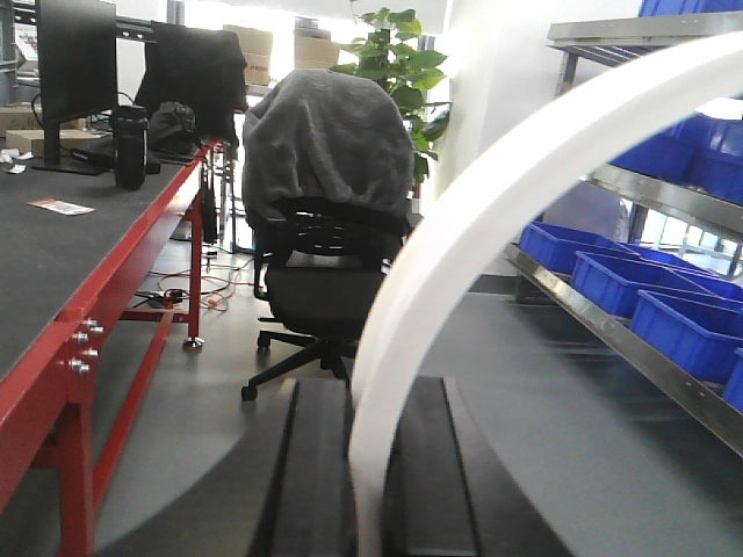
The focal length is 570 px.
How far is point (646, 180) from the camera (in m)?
1.99
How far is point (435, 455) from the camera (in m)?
0.08
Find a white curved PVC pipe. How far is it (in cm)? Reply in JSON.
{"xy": [610, 113], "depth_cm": 7.5}
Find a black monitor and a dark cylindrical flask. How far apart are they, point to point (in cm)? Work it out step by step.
Black monitor: pixel (76, 29), depth ≈ 147.8 cm
Dark cylindrical flask: pixel (130, 118), depth ≈ 143.3 cm
Gap in the image plane ≈ 28.4 cm
Depth gap = 147.8 − 143.3 = 4.5 cm
Total distance = √(gap in the image plane² + depth gap²) = √(28.4² + 4.5²) = 28.8 cm
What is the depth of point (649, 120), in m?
0.08
